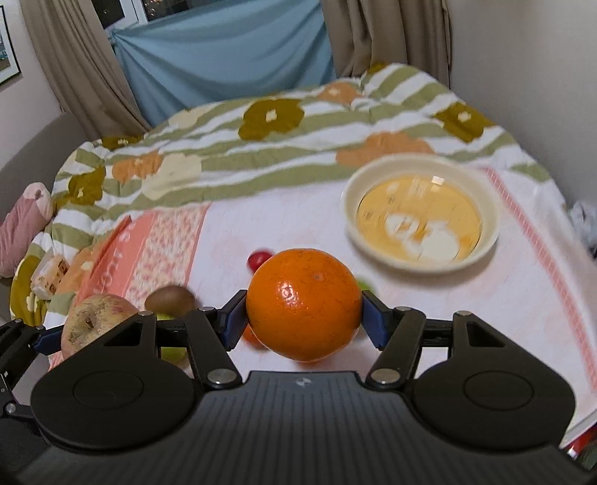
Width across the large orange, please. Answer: 0.052 m
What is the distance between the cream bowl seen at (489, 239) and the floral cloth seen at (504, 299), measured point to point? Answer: 0.067 m
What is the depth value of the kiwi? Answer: 0.269 m
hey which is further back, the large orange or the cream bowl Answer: The cream bowl
